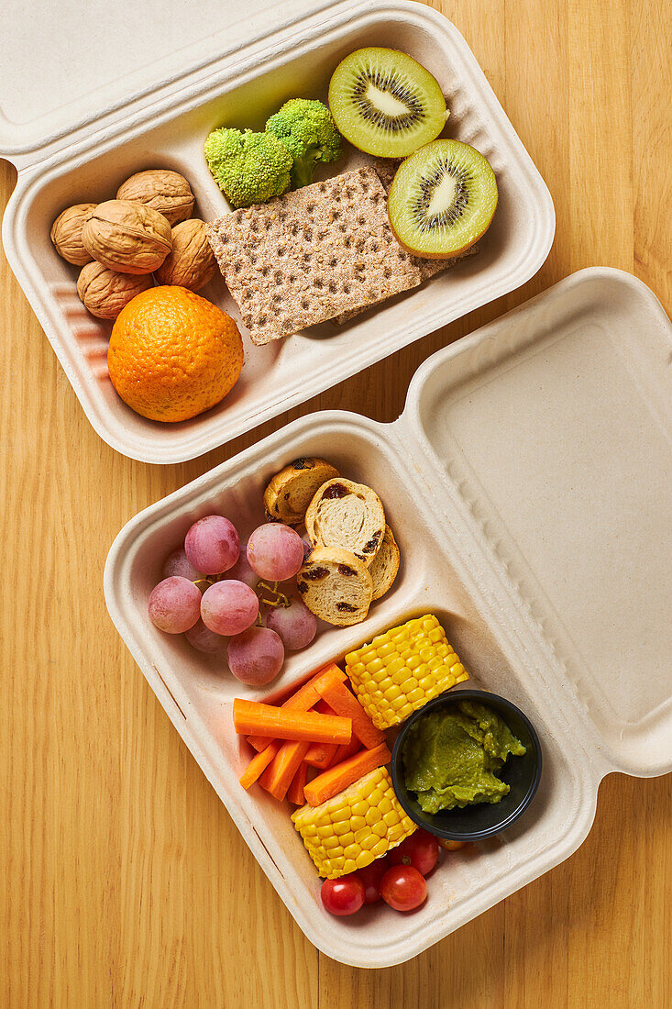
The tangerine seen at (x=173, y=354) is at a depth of 0.37m.
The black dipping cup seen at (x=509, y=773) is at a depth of 0.39m.
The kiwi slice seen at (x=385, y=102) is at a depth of 0.40m.
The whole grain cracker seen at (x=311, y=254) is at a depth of 0.41m.
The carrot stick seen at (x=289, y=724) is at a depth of 0.38m.
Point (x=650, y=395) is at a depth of 0.42m.
